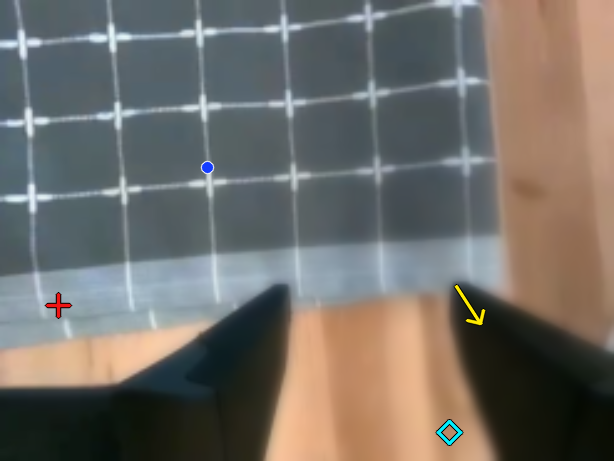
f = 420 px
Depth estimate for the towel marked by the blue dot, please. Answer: 0.175 m.
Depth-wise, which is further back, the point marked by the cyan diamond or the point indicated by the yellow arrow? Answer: The point marked by the cyan diamond.
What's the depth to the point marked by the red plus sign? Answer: 0.176 m.
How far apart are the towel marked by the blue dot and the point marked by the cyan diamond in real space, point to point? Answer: 0.157 m.
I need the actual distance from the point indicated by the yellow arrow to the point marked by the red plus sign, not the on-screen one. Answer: 0.166 m.
